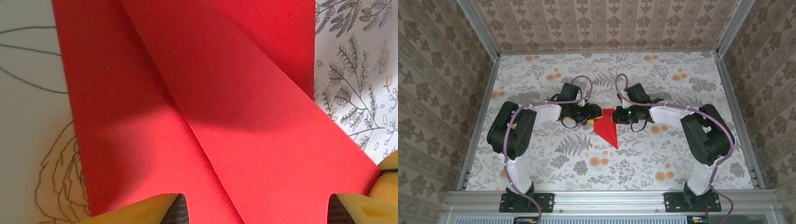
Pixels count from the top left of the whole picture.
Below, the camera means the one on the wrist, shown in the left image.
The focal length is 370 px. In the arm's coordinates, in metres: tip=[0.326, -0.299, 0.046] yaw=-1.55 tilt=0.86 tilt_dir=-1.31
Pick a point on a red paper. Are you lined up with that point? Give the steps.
Red paper: pixel (229, 122)
Spot straight below the gripper: (188, 173)
Offset right in the picture: about 0.007 m
Offset up in the picture: about 0.017 m
Picture right, in the arm's axes = (cos(yaw), sin(yaw)) = (cos(-1.55), sin(-1.55)) = (0.021, -1.000)
Picture up, in the arm's axes = (-sin(yaw), cos(yaw)) = (1.000, 0.021)
Move = offset right * picture right + offset up * picture up = 0.007 * (0.021, -1.000) + 0.017 * (1.000, 0.021) = (0.017, -0.007) m
New position = tip + move = (0.326, -0.299) + (0.017, -0.007) = (0.343, -0.306) m
Distance to move = sqrt(0.017^2 + (-0.007)^2) = 0.018 m
Lined up (within 0.02 m)? 0.018 < 0.02, so yes
